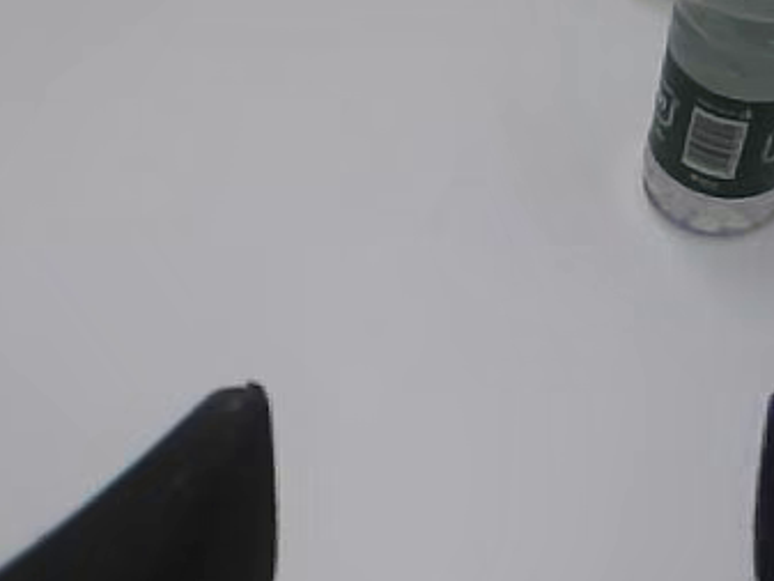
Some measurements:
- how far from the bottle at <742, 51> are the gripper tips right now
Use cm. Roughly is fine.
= 29
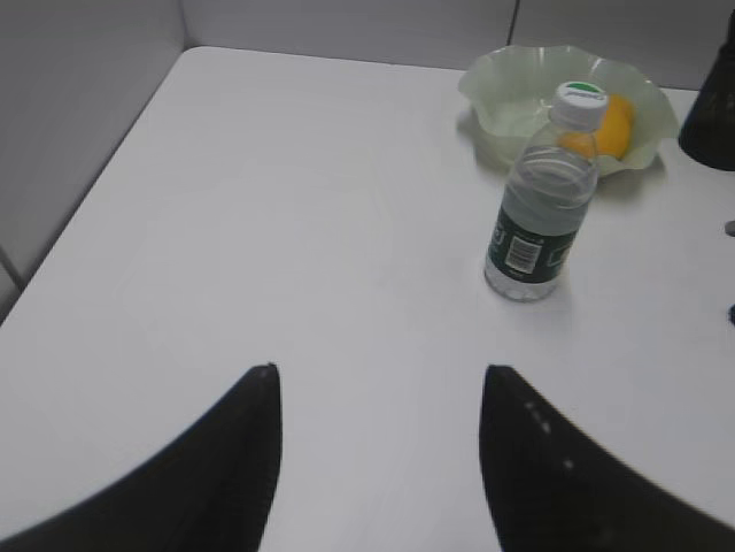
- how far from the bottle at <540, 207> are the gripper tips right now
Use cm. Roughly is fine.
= 30
